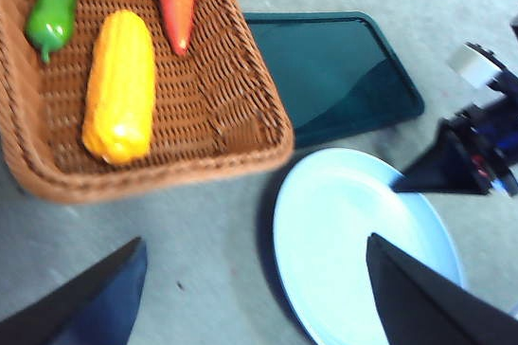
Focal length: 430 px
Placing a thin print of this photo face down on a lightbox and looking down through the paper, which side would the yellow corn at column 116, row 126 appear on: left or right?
right
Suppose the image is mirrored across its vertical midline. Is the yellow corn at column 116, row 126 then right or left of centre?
right
